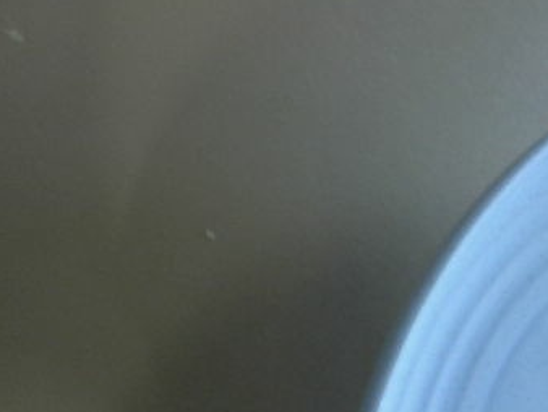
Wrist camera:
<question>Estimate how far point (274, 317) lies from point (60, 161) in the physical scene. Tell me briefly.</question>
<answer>7.3 cm</answer>
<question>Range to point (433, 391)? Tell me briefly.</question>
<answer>Estimated at 17.3 cm.</answer>
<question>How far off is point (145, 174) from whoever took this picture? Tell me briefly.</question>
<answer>About 20.3 cm.</answer>
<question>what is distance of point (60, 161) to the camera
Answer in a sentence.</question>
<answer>The camera is 19.7 cm from point (60, 161).</answer>
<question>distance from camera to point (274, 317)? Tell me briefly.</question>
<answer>Roughly 21.5 cm from the viewpoint.</answer>
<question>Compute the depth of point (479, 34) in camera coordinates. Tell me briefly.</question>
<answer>Estimated at 23.6 cm.</answer>
